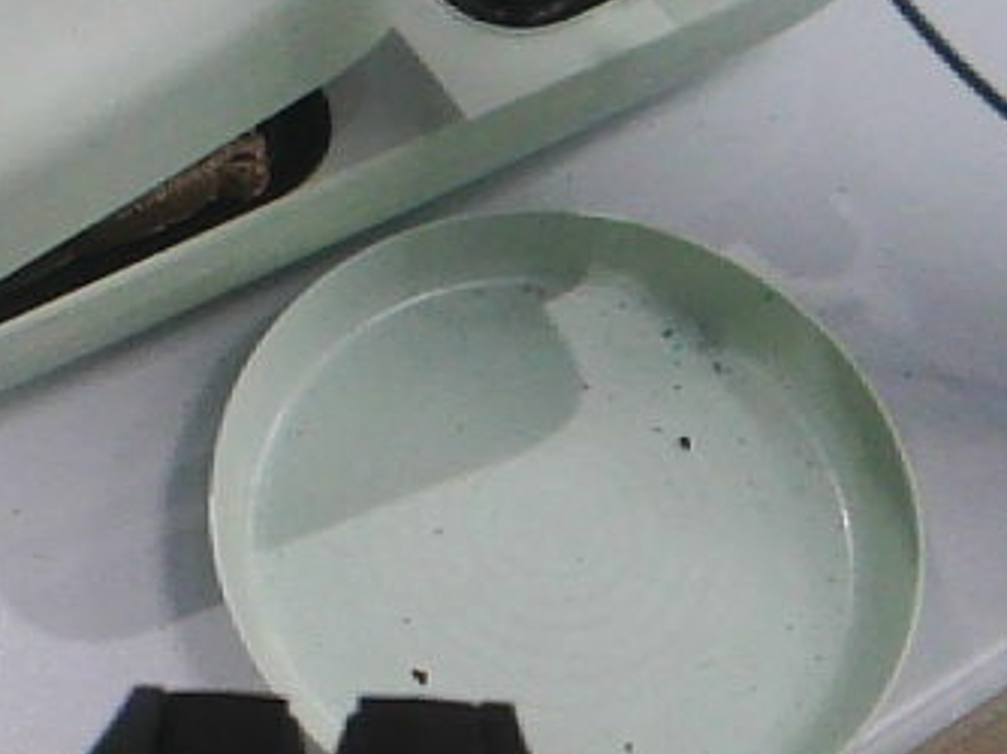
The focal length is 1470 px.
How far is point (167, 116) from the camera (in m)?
0.33
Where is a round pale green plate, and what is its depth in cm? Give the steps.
Position in the image: (547, 465)
Opposite edges: (237, 390), (903, 649)
Apparent size = sqrt((903 - 237)^2 + (649 - 390)^2) = 715 px
Real size: about 18.4 cm
Distance = focal length * real size / apparent size = 1470 * 18.4 / 715 = 37.8 cm
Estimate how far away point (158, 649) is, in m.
0.39
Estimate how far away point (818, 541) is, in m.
0.40
